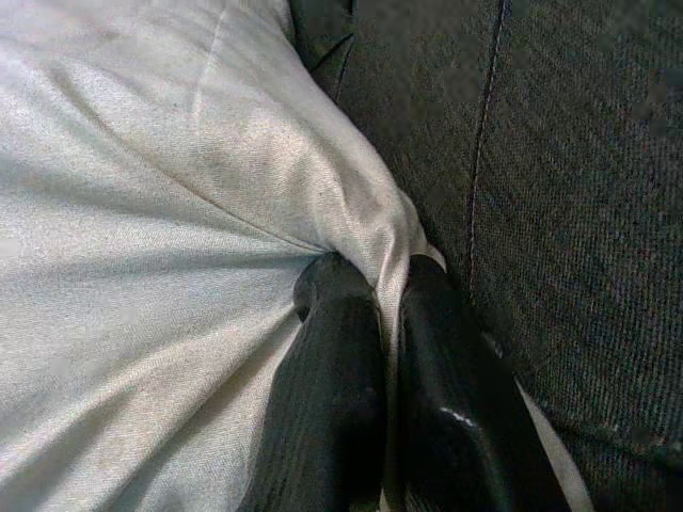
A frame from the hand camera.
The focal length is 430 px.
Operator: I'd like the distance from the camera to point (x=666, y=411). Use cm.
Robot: 8.8 centimetres
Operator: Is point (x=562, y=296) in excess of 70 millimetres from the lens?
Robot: Yes
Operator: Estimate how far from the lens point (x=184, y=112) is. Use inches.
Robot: 4.0 inches
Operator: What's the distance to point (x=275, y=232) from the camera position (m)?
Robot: 0.097 metres
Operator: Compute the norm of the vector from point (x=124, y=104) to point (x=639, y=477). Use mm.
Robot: 140 millimetres
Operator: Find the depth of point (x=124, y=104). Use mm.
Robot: 104 millimetres
